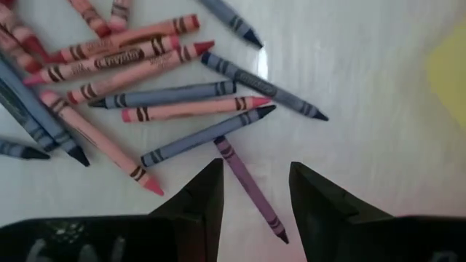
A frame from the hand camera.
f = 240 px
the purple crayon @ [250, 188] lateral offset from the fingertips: 0.1cm left
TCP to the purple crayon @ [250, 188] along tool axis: 2.2cm
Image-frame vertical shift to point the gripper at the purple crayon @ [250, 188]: down
